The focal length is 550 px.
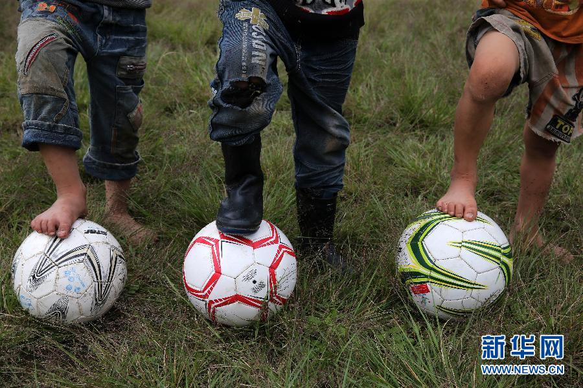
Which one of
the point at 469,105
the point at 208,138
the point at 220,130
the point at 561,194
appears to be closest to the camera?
the point at 220,130

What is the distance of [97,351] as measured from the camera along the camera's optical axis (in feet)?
6.59

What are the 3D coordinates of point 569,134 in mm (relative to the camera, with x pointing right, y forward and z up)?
(1270, 2496, 271)

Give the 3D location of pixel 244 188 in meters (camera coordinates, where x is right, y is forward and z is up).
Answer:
(-0.18, 2.11, 0.02)

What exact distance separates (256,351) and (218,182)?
4.49 feet

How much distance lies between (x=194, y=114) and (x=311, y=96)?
80.3 inches

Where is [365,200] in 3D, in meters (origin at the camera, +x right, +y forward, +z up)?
(0.42, 3.13, -0.04)

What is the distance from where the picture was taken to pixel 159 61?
4.72m

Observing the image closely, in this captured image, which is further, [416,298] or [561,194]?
[561,194]

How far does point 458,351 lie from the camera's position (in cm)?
198

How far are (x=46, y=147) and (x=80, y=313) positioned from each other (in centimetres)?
70

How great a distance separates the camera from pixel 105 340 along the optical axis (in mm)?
2031

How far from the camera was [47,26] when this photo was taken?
7.29 ft

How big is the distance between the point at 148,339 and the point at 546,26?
6.85ft

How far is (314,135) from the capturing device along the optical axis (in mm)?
2373

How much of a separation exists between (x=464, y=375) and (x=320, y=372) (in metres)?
0.49

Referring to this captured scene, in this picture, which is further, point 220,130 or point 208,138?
point 208,138

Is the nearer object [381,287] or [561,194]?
[381,287]

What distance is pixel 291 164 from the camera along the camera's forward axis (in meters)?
3.36

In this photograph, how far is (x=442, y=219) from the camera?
7.50 feet

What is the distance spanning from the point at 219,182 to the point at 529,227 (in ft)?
5.60

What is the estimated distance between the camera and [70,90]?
2.36 meters

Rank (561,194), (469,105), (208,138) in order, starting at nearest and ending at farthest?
(469,105)
(561,194)
(208,138)
